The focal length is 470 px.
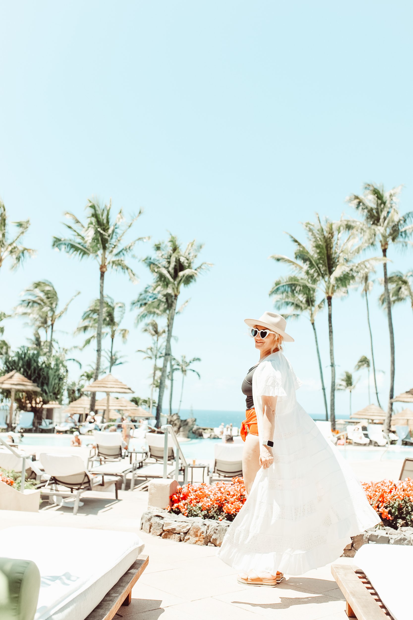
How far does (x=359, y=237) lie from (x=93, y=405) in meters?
15.0

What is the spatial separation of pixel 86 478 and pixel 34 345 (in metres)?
31.0

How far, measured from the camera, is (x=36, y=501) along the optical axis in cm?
575

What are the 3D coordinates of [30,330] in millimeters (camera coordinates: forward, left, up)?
(35469, 13372, -1575)

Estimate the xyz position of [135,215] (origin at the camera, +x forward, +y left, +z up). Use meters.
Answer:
(23.81, 3.63, 4.81)

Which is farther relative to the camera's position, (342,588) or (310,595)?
(310,595)

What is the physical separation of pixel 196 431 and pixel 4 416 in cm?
1073

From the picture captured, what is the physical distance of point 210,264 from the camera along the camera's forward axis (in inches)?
981

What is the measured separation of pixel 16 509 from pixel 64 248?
745 inches

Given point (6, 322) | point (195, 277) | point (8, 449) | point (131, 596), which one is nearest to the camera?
point (131, 596)

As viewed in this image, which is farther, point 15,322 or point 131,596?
point 15,322

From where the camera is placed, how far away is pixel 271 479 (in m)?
2.69

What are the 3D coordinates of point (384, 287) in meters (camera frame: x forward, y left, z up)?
(24.17, -9.23, 1.16)

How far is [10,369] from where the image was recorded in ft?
81.5

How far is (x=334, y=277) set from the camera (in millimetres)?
20844

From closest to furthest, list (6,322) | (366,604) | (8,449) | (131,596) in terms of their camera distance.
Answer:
(366,604), (131,596), (8,449), (6,322)

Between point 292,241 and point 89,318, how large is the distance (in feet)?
56.4

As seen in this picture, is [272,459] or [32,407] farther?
[32,407]

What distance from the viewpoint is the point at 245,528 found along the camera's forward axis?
2.65m

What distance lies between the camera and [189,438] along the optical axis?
2461cm

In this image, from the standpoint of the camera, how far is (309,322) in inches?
1179

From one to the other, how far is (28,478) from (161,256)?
18235 millimetres

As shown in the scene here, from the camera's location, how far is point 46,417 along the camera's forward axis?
24156 mm
